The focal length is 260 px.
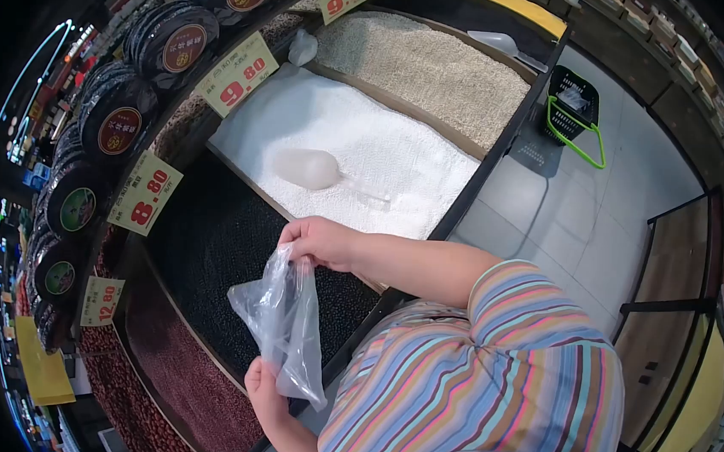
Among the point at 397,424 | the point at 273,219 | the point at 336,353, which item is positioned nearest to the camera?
the point at 397,424

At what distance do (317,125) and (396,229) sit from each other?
0.336 metres

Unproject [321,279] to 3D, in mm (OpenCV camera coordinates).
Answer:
(-91, 118, 567)

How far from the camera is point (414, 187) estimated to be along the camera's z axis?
0.598 meters

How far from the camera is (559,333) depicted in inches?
5.99

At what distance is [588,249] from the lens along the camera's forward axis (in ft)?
3.709

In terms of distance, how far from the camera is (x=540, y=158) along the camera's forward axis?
136.8 centimetres

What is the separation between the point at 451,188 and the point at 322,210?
30.1cm

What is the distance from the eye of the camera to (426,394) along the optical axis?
198 millimetres

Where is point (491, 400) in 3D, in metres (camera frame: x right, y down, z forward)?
(0.094, 0.128, 0.144)

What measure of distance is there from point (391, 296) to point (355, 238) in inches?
9.99

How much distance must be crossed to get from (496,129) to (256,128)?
0.651 meters

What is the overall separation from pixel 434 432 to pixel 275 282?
255 mm

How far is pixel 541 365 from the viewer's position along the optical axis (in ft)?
0.453

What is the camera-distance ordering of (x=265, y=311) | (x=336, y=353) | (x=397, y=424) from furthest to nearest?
1. (x=336, y=353)
2. (x=265, y=311)
3. (x=397, y=424)

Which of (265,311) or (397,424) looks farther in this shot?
(265,311)

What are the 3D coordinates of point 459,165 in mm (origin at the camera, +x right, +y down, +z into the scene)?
(235, -150, 595)

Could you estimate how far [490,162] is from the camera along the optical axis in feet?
1.872

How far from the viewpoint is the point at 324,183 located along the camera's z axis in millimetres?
595

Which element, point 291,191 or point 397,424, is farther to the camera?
point 291,191

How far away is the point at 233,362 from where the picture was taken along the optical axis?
536mm

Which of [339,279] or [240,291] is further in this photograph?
[339,279]

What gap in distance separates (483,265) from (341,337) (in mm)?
347
